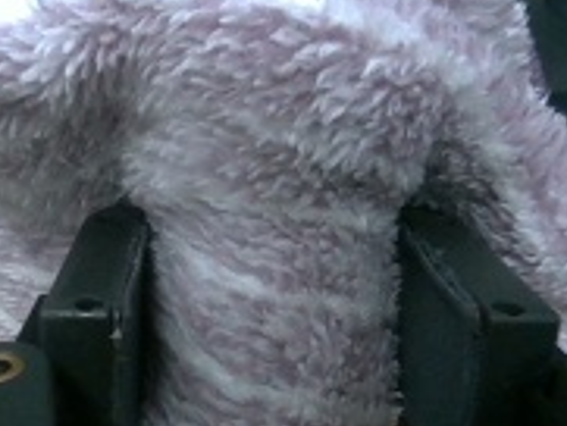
Depth reading at the spot at pixel <505, 173>?
a: 0.060 m b: 0.101 m

b

Depth reading at the spot at pixel <393, 170>?
a: 0.008 m b: 0.018 m c: 0.040 m d: 0.089 m

d

Depth reading at the spot at pixel <214, 158>?
a: 0.207 m b: 0.085 m c: 0.132 m d: 0.054 m

b

